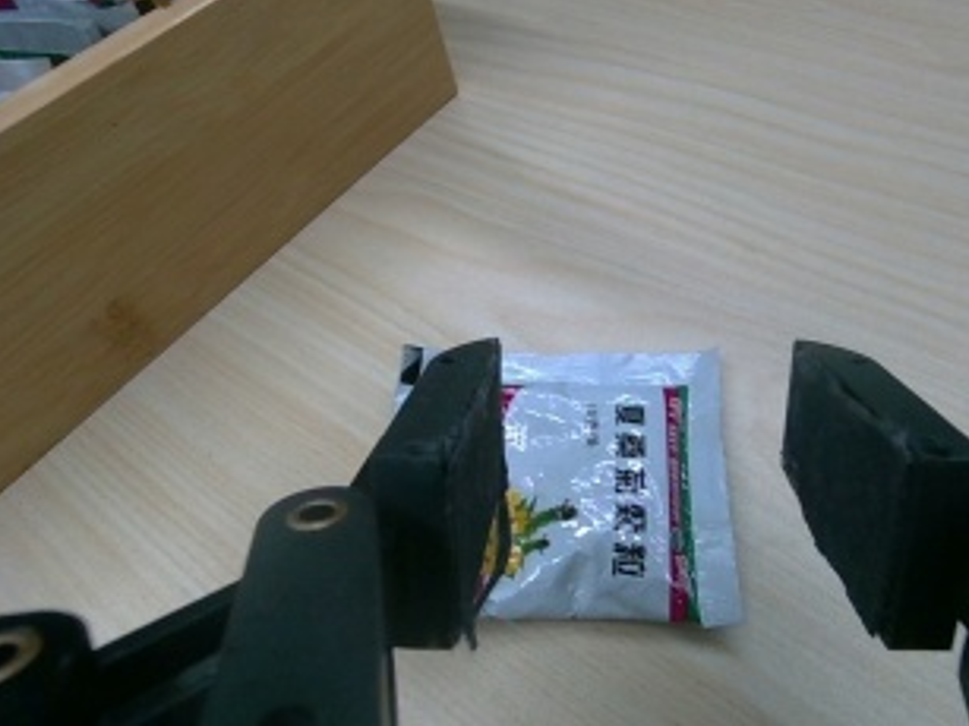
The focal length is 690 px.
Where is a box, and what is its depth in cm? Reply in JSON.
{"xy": [121, 190], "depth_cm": 17.9}
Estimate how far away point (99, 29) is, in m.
0.175
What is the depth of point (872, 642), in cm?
14.1
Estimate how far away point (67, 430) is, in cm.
19.2
